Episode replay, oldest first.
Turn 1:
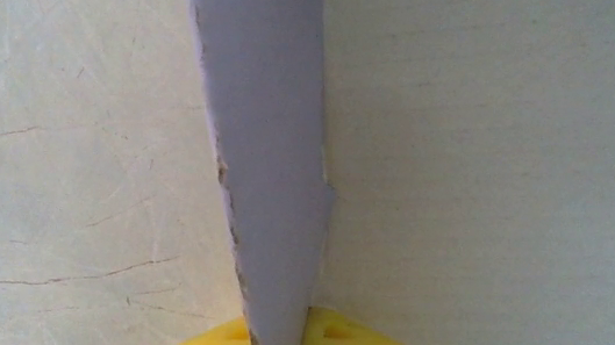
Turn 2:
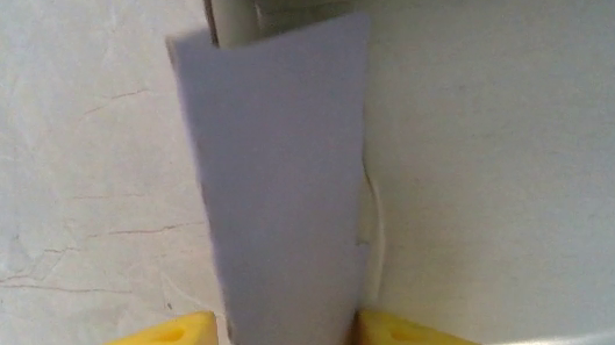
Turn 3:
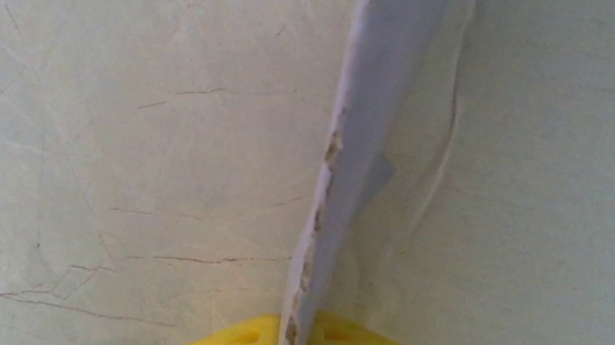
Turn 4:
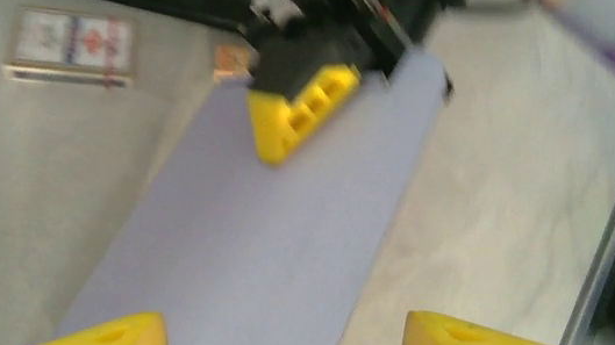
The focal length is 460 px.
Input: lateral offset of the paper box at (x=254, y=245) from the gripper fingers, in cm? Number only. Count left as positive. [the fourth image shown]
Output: 1.3
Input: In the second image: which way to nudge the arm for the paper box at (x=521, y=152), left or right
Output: right
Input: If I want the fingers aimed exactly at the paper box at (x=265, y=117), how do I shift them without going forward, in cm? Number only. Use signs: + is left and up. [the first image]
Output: 0.3, 4.9
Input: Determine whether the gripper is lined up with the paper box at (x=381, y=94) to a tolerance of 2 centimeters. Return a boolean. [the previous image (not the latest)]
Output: False
